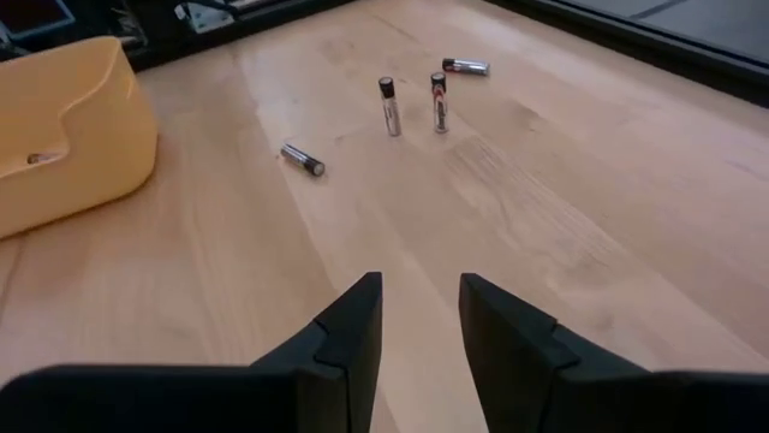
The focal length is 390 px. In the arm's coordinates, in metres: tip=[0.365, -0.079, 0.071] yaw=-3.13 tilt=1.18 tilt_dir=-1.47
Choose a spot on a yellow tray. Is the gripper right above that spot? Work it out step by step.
Yellow tray: pixel (78, 126)
Going straight down, the gripper lands at: (449, 392)
Offset right in the image ≈ -0.212 m
Offset up in the image ≈ 0.151 m
Image right, in the arm's axes = (cos(yaw), sin(yaw)) = (cos(-3.13), sin(-3.13)) = (-1.000, -0.012)
Image up, in the arm's axes = (-sin(yaw), cos(yaw)) = (0.012, -1.000)
Move = offset right · image right + offset up · image up = -0.212 · (-1.000, -0.012) + 0.151 · (0.012, -1.000) = (0.214, -0.148) m
Target = tip + move = (0.365, -0.079) + (0.214, -0.148) = (0.579, -0.227) m
Distance to move = √(0.214² + (-0.148)²) = 0.260 m
Lined up (within 0.02 m)? 0.260 ≥ 0.02, so no
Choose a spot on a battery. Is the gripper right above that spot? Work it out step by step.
Battery: pixel (439, 77)
Going straight down, the gripper lands at: (449, 392)
Offset right in the image ≈ 0.020 m, after correcting for the viewing angle (in raw pixels, the point is left of the landing spot)
Offset up in the image ≈ 0.186 m
Image right, in the arm's axes = (cos(yaw), sin(yaw)) = (cos(-3.13), sin(-3.13)) = (-1.000, -0.012)
Image up, in the arm's axes = (-sin(yaw), cos(yaw)) = (0.012, -1.000)
Move = offset right · image right + offset up · image up = 0.020 · (-1.000, -0.012) + 0.186 · (0.012, -1.000) = (-0.018, -0.186) m
Target = tip + move = (0.365, -0.079) + (-0.018, -0.186) = (0.347, -0.265) m
Distance to move = √((-0.018)² + (-0.186)²) = 0.187 m
Lined up (within 0.02 m)? 0.187 ≥ 0.02, so no
